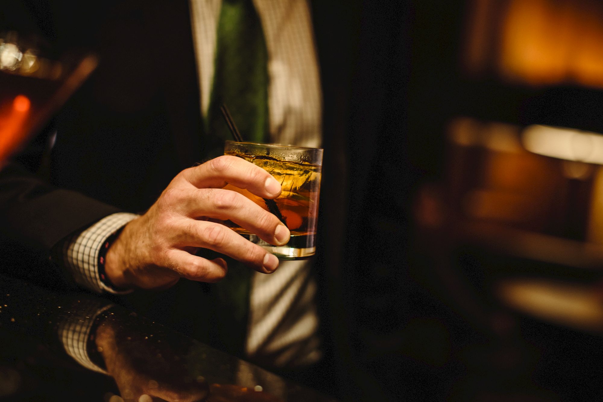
* **nearest pick (the black cocktail straw, point <29, 56>):** the black cocktail straw
* **the glass rim near <276, 145> camera range:** 43.4 centimetres
* **point <88, 259> camera depth:** 53.9 centimetres
